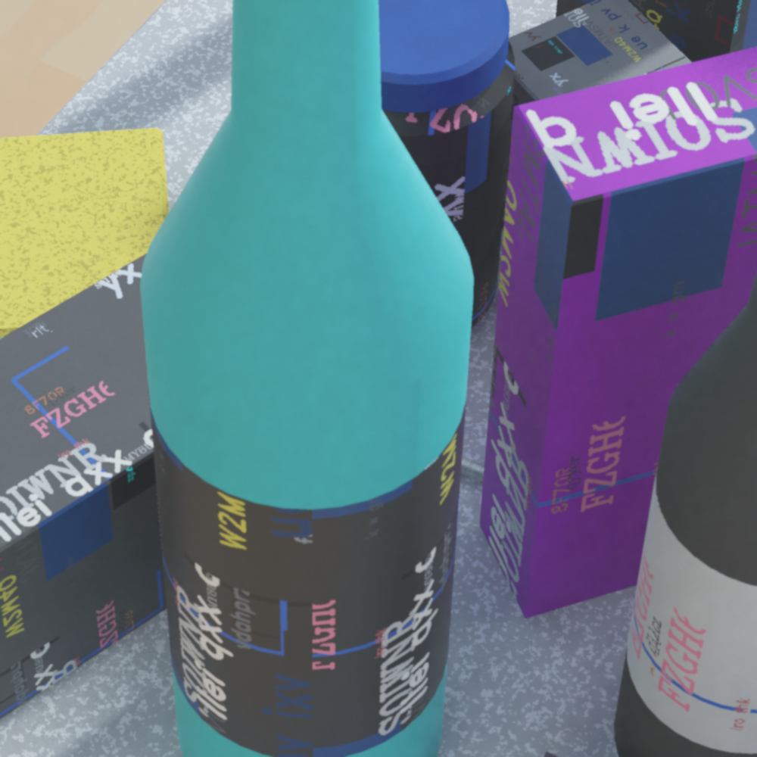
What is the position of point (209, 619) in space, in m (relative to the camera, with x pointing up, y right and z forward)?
(-0.060, -0.042, 0.615)

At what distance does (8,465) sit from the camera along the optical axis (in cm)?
66.8

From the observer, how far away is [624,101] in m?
0.616

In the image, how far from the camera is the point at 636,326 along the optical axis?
2.098 ft

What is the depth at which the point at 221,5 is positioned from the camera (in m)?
0.900

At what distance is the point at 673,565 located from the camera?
614 mm

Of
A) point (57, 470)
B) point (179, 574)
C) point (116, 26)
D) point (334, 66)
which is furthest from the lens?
point (116, 26)

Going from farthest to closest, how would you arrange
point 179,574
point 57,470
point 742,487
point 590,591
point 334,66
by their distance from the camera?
1. point 590,591
2. point 57,470
3. point 179,574
4. point 742,487
5. point 334,66

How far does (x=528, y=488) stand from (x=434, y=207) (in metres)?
0.161

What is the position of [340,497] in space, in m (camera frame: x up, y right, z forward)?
(-0.027, -0.009, 0.564)

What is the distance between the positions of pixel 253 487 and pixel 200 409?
2.4cm

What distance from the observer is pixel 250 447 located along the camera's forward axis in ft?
1.810

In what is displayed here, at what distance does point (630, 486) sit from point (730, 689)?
0.268 feet

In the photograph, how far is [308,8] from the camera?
0.481 m

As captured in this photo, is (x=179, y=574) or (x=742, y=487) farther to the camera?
(x=179, y=574)

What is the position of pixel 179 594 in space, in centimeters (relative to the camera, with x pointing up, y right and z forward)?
(-5.4, -5.0, 62.2)

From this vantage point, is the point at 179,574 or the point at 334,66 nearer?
the point at 334,66

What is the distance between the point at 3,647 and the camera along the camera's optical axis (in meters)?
0.680

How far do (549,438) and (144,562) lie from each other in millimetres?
125

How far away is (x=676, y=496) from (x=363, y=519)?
3.13 inches

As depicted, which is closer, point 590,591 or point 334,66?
point 334,66

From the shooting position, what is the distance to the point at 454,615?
729mm

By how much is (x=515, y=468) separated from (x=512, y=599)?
54mm
